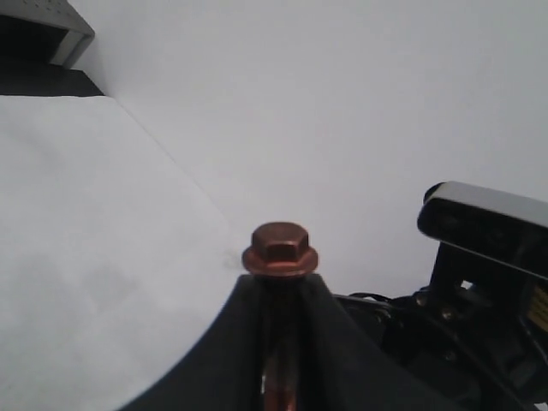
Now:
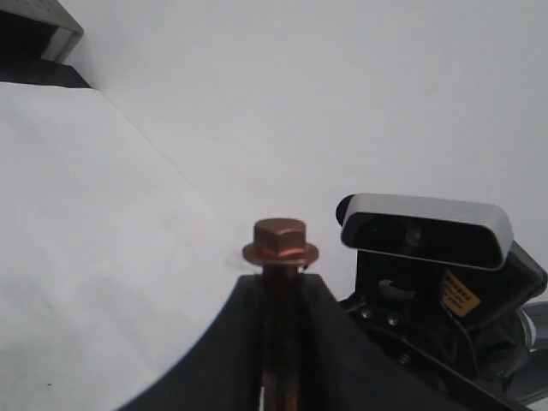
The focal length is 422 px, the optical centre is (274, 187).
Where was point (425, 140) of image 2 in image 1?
[462, 157]
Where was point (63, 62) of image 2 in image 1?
[73, 66]
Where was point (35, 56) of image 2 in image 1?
[43, 62]
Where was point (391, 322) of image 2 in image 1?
moved
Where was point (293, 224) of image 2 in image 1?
moved
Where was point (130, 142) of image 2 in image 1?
[145, 153]
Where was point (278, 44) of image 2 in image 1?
[307, 53]
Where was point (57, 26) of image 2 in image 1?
[67, 30]
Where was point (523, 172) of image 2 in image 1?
out of view
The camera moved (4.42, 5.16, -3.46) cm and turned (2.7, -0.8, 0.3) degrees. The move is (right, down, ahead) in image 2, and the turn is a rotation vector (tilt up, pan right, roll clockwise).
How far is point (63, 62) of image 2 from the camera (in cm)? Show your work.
In image 1: (73, 66)
Lens distortion: small
Corrected for the turn = (73, 66) rotated by (-2.7, 0.8, -0.3) degrees = (82, 89)
Shift in y = 89 − 62 = 27 px
Pixels from centre = 89 − 187 = -98 px
Depth = (focal length × move down − pixels from centre × move ahead) ÷ shift = (422 × 5.16 − (-98) × (-3.46)) ÷ 27 = (2177.52 − 339.08) ÷ 27 = 1838.44 ÷ 27 = 68.1 cm
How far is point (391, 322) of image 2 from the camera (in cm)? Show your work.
In image 1: it moved, so can't triangulate
Depth by eye ≈ 20.1 cm
